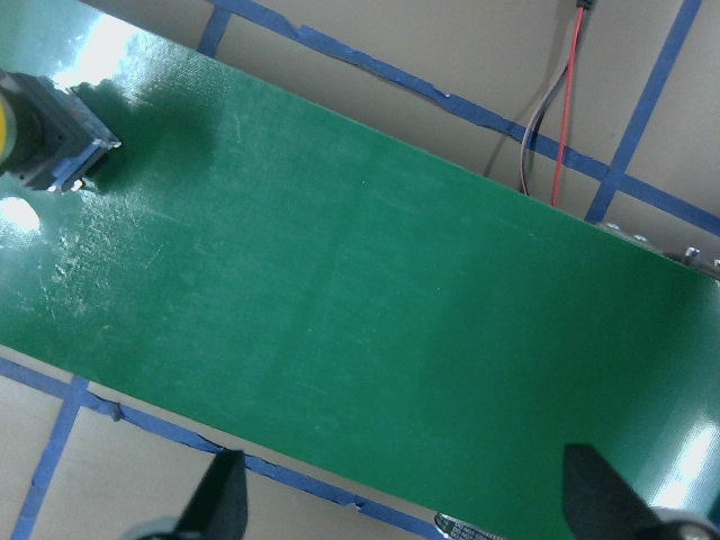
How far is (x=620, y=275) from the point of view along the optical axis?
0.773 ft

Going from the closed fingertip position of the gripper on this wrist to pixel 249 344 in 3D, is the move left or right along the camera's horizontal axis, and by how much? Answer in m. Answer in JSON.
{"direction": "left", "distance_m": 0.062}

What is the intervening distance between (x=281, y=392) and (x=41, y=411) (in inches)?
6.84

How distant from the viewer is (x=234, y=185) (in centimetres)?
22.5

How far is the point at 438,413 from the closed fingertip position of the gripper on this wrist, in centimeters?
8.3

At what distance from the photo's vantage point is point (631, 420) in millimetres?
244

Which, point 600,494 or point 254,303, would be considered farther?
point 254,303

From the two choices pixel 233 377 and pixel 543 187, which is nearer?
pixel 233 377

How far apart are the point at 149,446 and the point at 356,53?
25.8cm

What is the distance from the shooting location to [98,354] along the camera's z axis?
231mm

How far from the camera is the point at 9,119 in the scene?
0.179 m

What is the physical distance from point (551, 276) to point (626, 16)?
0.165 meters

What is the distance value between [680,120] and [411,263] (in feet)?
0.627

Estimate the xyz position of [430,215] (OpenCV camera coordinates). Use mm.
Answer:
(30, -24, 230)

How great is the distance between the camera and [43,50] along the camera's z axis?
0.709ft

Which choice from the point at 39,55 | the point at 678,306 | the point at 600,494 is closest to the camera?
the point at 600,494

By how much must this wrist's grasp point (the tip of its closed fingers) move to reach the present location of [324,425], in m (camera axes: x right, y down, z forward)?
(-0.029, 0.013, 0.078)

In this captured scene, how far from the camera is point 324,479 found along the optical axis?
32.0 centimetres

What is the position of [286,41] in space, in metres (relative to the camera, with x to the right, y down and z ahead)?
(-0.041, -0.125, 0.284)

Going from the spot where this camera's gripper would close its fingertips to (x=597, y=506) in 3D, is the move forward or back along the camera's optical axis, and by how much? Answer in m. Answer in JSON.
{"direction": "back", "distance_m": 0.038}

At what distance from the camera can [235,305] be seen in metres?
0.231

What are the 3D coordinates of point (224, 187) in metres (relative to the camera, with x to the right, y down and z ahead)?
(-0.059, -0.036, 0.225)

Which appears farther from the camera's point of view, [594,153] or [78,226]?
[594,153]

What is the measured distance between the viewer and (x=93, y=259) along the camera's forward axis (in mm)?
226

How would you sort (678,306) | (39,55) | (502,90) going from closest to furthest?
(39,55), (678,306), (502,90)

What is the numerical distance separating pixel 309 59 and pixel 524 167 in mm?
134

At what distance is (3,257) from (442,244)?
19.0 cm
